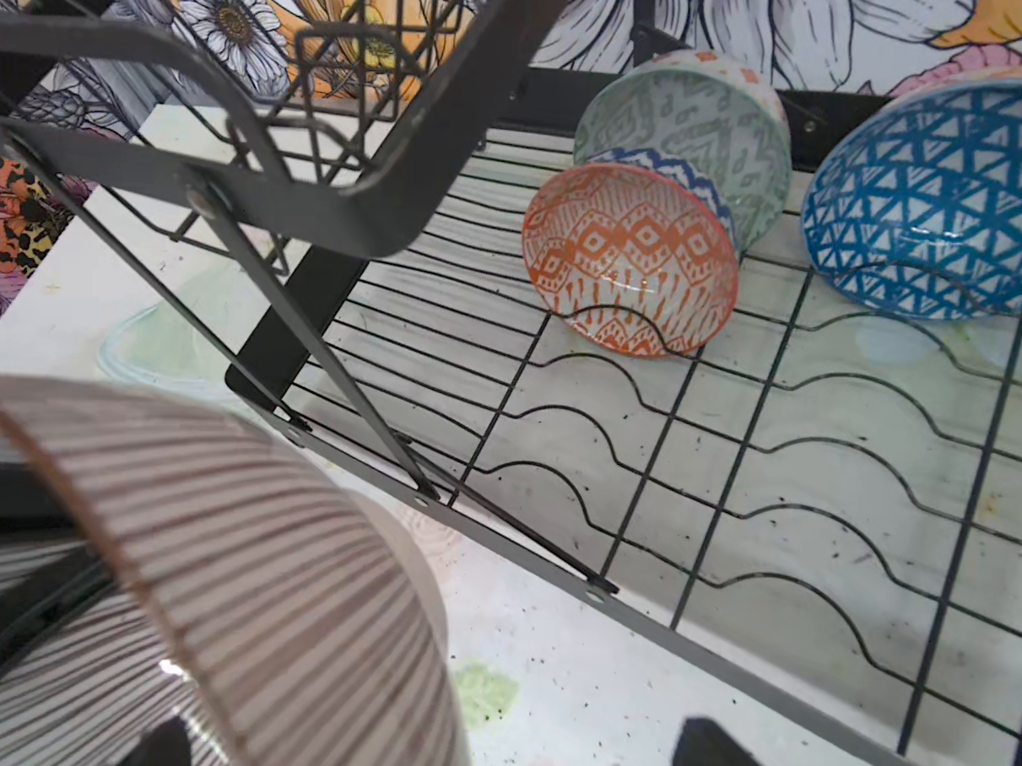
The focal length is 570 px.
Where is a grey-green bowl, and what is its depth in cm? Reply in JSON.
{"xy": [692, 130], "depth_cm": 34.0}
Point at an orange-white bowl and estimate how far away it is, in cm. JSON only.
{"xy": [629, 277], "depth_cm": 34.8}
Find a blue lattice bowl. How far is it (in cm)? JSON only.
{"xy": [970, 197], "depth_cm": 28.8}
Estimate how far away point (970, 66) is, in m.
0.345
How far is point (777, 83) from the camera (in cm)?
40.0
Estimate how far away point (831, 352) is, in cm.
29.4
